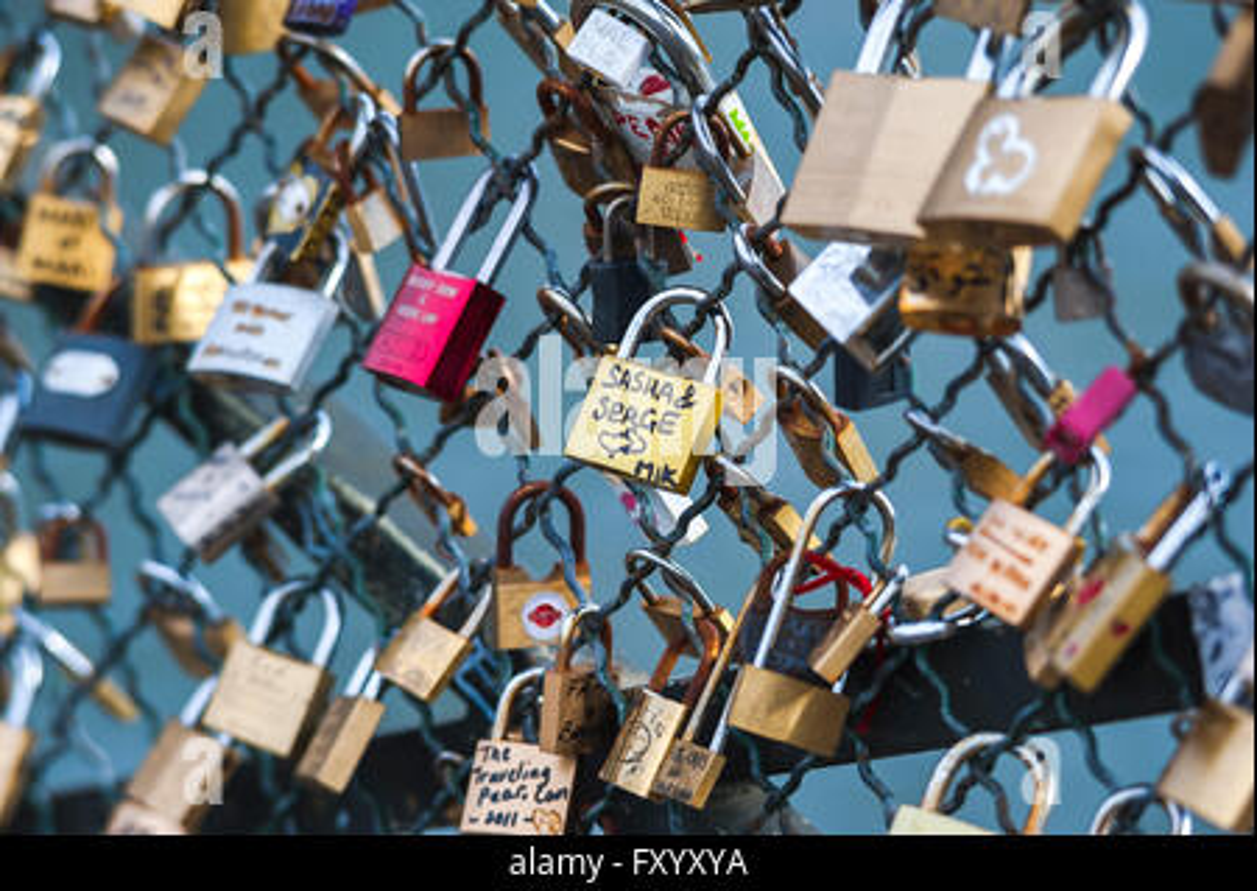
Can you estimate how wide the brass padlock at column 652, row 409 actually is, in cm? Roughly is fine.
Answer: 4 cm
Can you estimate how wide the padlock shackle at column 1026, row 761 actually is, in cm? Roughly is fine.
Answer: 3 cm
The brass padlock at column 652, row 409 — how long is it, in cm? Roughly is fine.
Answer: 6 cm
how long is the padlock body at column 1026, row 171 actually, not in the image
(in cm) Roughly is fine.
Answer: 6 cm
how far is the padlock at column 786, row 691 from the pink padlock at column 445, row 308 in real life
(in cm) Roughly is fine.
Answer: 17 cm
Which one is farther, camera-wise: the padlock body at column 1026, row 171 or the silver padlock at column 236, row 490?
Answer: The silver padlock
What is the length of the pink padlock at column 445, row 308 at its widest or tallest, whichever is longer, in cm? Roughly is fine.
Answer: 8 cm
What is the true length of the padlock at column 786, row 691, not its size in pixels, in cm? Roughly is fine.
Answer: 7 cm
